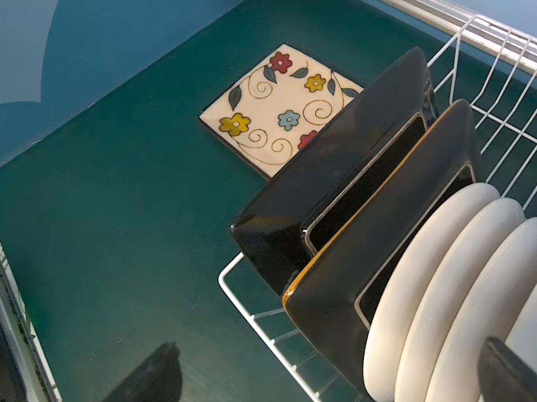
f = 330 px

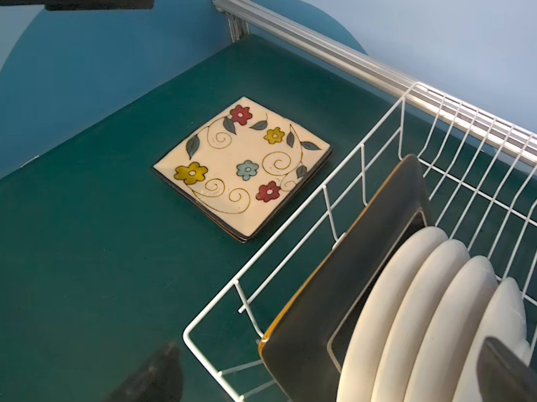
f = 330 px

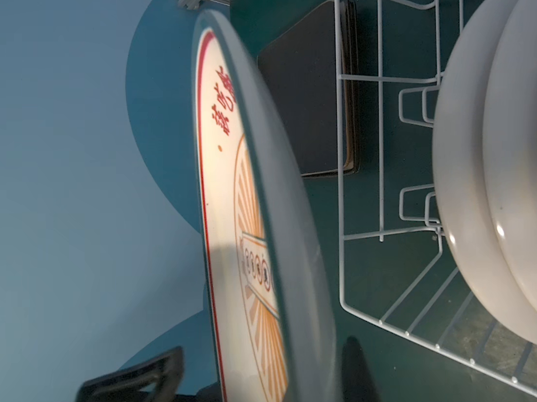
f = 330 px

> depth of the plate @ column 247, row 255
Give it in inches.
6.4 inches
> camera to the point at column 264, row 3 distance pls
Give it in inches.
23.3 inches
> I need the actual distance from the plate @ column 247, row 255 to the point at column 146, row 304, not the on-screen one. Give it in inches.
26.6 inches
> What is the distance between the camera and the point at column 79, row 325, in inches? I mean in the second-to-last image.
18.3 inches
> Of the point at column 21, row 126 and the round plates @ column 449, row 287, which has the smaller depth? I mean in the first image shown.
the round plates @ column 449, row 287
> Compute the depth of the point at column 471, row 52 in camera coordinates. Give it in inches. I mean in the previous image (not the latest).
17.8 inches
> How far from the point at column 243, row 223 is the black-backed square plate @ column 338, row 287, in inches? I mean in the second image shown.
10.5 inches
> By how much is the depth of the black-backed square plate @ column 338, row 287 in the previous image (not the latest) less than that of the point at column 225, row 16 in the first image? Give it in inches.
17.7 inches
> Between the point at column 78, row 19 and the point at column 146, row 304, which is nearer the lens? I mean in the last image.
the point at column 78, row 19
